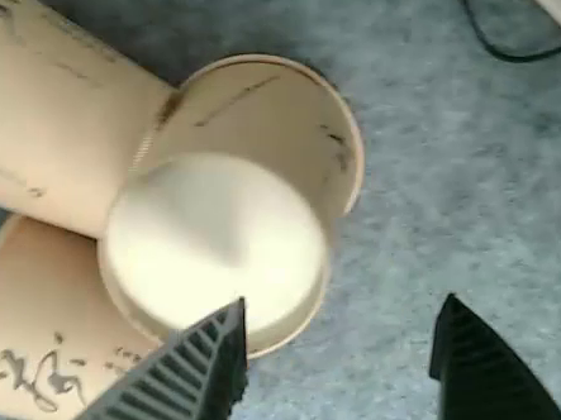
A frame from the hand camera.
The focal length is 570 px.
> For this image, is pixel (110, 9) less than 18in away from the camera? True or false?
True
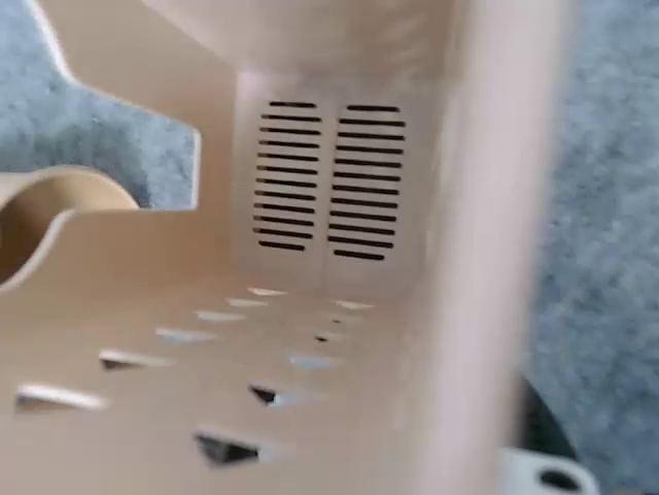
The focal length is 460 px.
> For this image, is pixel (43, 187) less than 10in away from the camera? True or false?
True
